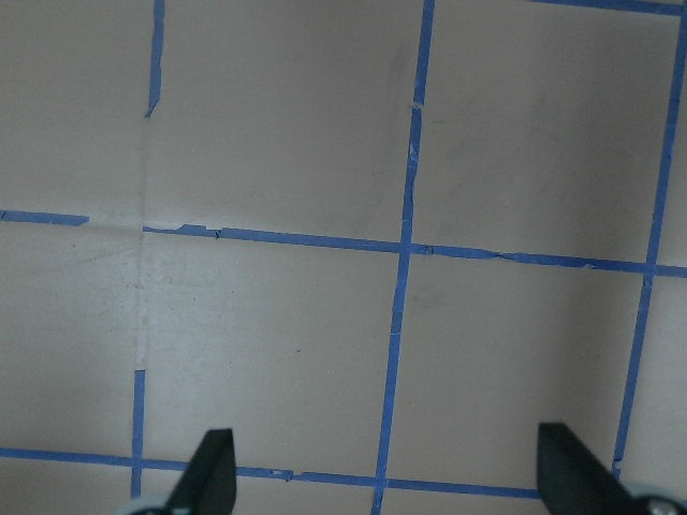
Q: distance between the point at (79, 477) and the point at (235, 288) in inches? Round it. -> 10 inches
distance from camera to the point at (235, 288) in inches? Round it. -> 19 inches
how far is it the point at (614, 113) to the point at (37, 77)
[inches] Round it. -> 21 inches
Along the viewing direction, how far away is the point at (324, 231) in inches? Round it. -> 19 inches
